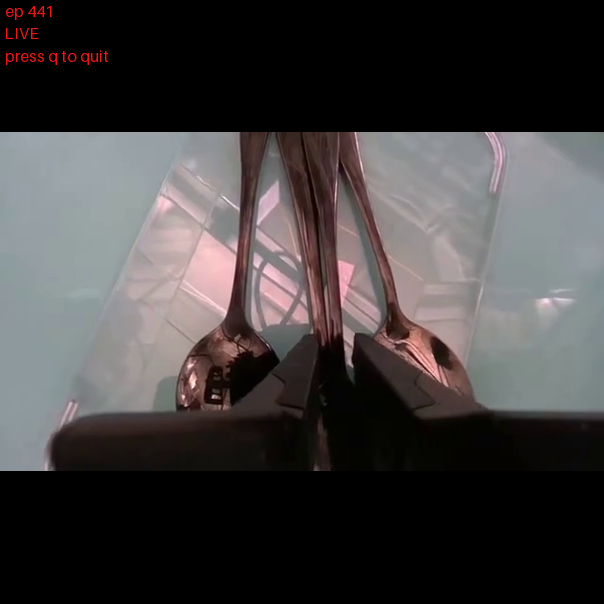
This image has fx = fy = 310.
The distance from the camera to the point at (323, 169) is 0.134 meters.
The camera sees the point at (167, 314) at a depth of 0.128 meters.
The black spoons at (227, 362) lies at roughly 0.108 meters from the camera.
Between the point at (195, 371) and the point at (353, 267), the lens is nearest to the point at (195, 371).
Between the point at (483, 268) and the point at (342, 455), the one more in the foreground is the point at (342, 455).
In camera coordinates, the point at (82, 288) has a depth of 0.128 meters.
